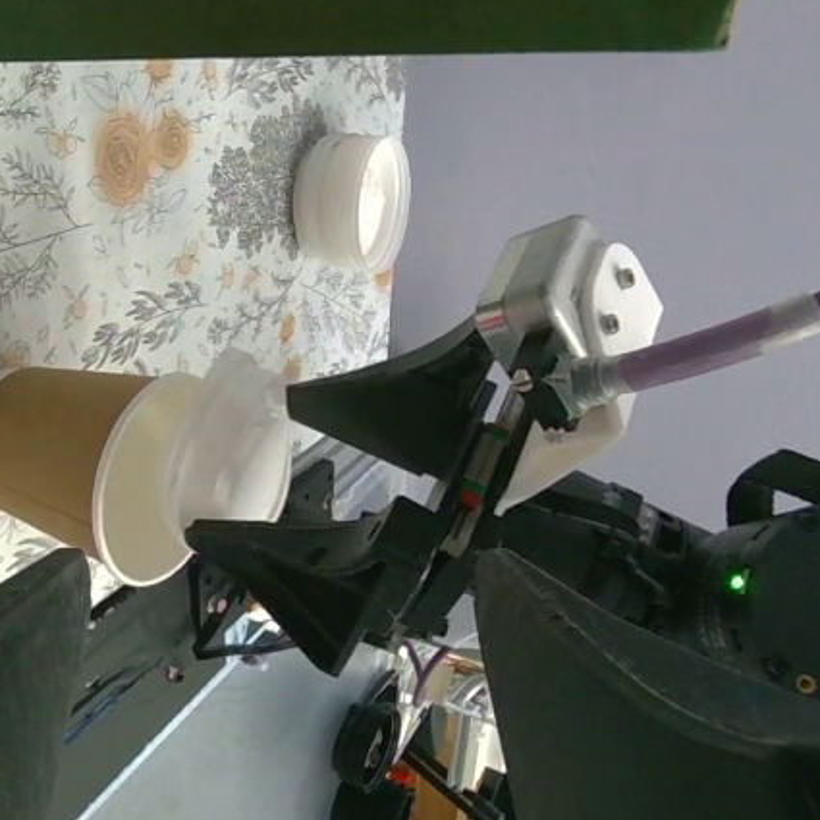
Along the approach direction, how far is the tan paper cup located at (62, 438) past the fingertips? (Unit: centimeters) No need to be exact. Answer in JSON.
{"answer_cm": 12}
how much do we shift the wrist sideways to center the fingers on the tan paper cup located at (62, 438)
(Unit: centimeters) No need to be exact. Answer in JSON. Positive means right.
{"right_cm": -9}
